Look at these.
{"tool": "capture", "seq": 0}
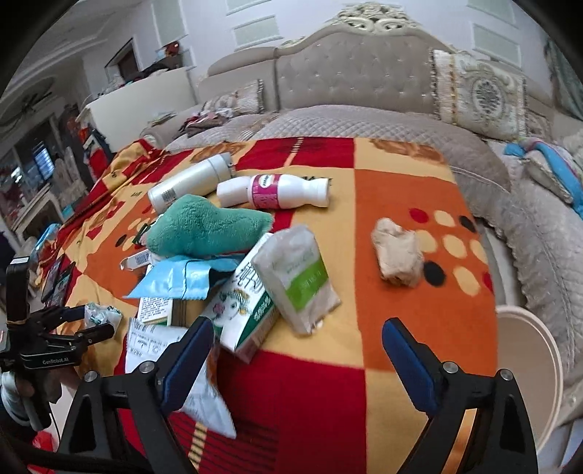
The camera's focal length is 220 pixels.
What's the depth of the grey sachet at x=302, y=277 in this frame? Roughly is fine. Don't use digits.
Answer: Eighteen centimetres
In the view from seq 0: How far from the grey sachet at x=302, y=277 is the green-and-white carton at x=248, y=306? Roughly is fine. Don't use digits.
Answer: Five centimetres
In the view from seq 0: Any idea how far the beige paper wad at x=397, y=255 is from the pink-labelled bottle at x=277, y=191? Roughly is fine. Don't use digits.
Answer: Seventeen centimetres
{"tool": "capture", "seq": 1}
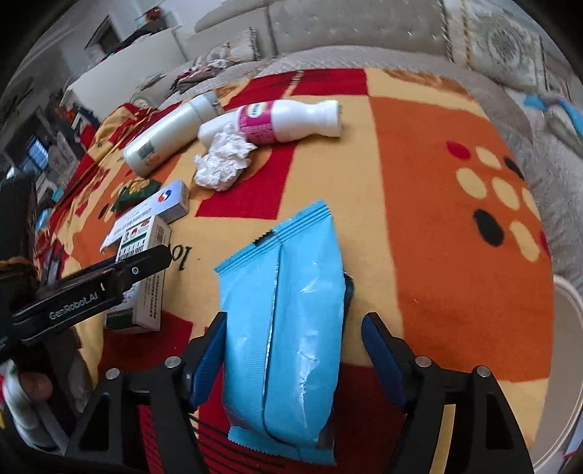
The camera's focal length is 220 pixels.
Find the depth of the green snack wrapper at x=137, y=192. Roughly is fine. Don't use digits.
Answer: Twenty-three centimetres
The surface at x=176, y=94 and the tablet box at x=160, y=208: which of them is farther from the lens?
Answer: The surface at x=176, y=94
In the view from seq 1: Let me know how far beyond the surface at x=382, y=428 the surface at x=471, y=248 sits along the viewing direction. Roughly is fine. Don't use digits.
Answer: Three centimetres
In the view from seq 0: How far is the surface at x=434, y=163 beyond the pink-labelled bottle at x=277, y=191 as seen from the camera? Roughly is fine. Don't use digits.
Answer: Eight centimetres
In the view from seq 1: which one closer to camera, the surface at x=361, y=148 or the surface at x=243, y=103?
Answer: The surface at x=361, y=148
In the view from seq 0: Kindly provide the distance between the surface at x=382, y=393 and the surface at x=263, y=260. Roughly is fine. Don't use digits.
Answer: Fourteen centimetres
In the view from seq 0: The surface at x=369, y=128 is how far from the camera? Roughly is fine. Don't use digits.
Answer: Eighty-seven centimetres
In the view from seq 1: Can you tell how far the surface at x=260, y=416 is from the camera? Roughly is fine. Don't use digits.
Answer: Eight centimetres
